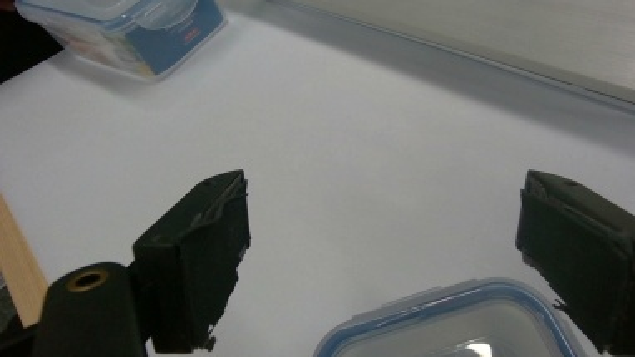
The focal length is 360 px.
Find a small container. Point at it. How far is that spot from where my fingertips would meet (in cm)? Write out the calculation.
Where the fingertips would meet: pixel (380, 191), depth ≈ 11.2 cm
Small container: pixel (130, 19), depth ≈ 29.8 cm
Ahead = object depth − fingertip depth = 29.8 − 11.2 = 18.6 cm
Right of the fingertips ≈ -19.3 cm
Down from the fingertips ≈ -13.3 cm
Straight-line distance = √(ahead² + right² + down²) = √(18.6² + (-19.3)² + (-13.3)²) = 29.9 cm
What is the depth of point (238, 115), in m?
0.30
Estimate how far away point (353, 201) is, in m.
0.23
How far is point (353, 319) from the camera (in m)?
0.14
